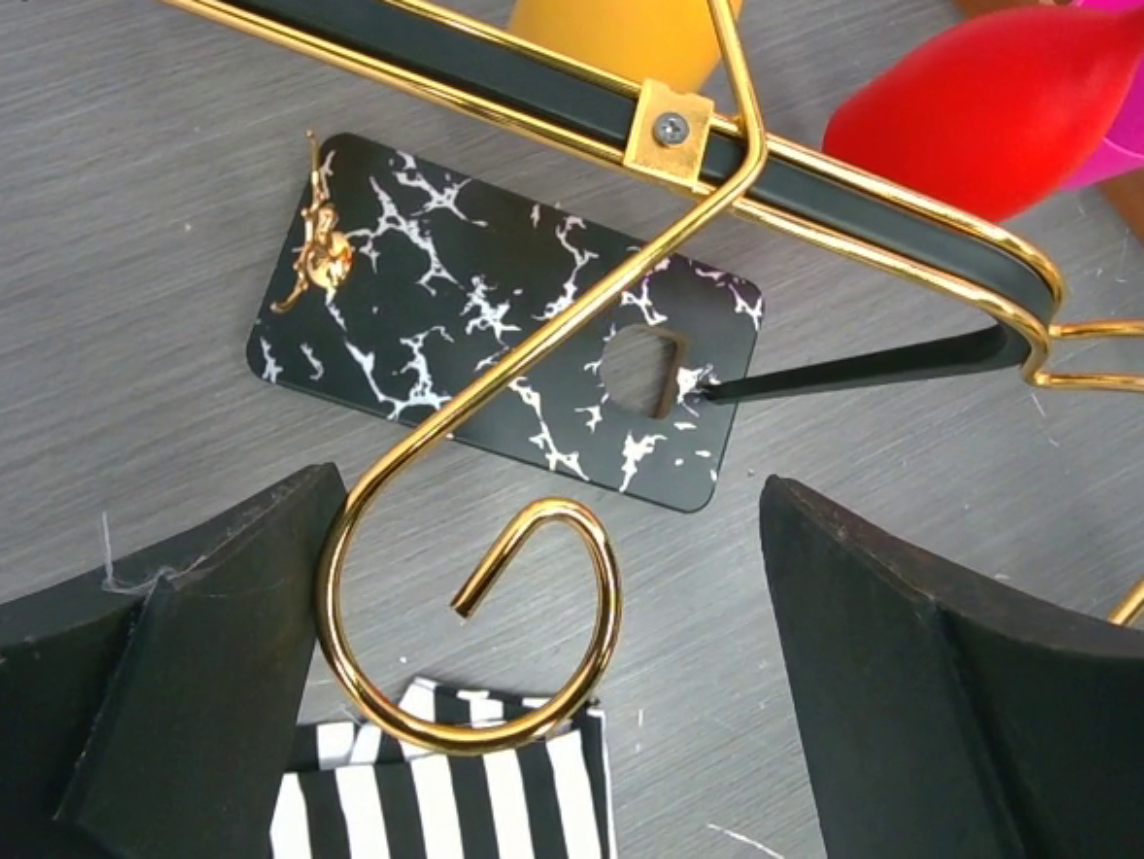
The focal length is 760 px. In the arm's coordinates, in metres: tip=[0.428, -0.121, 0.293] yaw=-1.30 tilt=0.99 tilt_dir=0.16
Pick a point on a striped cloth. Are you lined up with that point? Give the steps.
Striped cloth: at (364, 795)
Where the gripper would land if it went straight down: (470, 476)
Offset right in the picture: about -0.052 m
Offset up in the picture: about -0.165 m
Picture right, in the arm's axes = (cos(yaw), sin(yaw)) = (cos(-1.30), sin(-1.30)) = (0.267, -0.964)
Picture up, in the arm's axes = (-sin(yaw), cos(yaw)) = (0.964, 0.267)
Move = offset right * picture right + offset up * picture up = -0.052 * (0.267, -0.964) + (-0.165) * (0.964, 0.267) = (-0.173, 0.006) m
Target = tip + move = (0.428, -0.121) + (-0.173, 0.006) = (0.255, -0.115) m
Length of the move = sqrt((-0.173)^2 + 0.006^2) = 0.173 m
Lined up (within 0.02 m)? 0.173 >= 0.02, so no
